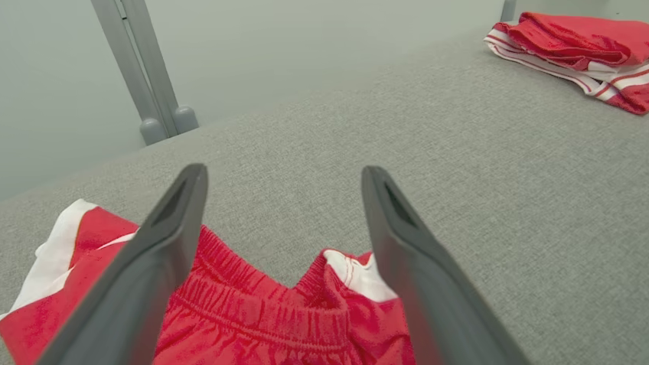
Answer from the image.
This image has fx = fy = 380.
Do you see an elastic waistband anywhere? Yes or no?

yes

The surface at [63, 140] further away than the surface at [409, 106]? Yes or no?

yes

From this vantage point, how far off is the surface at [470, 304], in inches? Roughly is fine.

3

